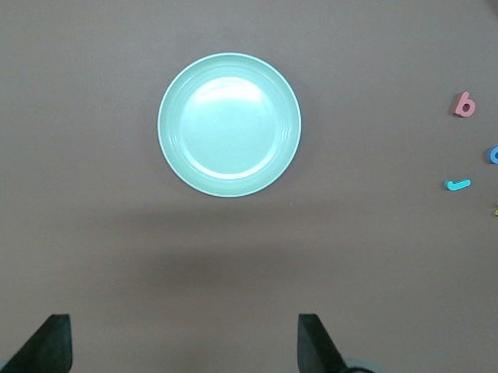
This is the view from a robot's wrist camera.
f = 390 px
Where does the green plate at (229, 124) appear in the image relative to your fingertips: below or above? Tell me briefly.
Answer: The green plate at (229, 124) appears above the fingertips in the image.
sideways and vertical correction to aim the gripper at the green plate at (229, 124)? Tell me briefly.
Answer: About 0.037 metres right and 0.104 metres up.
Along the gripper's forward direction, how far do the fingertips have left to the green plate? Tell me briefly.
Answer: Looks like 0.396 metres.
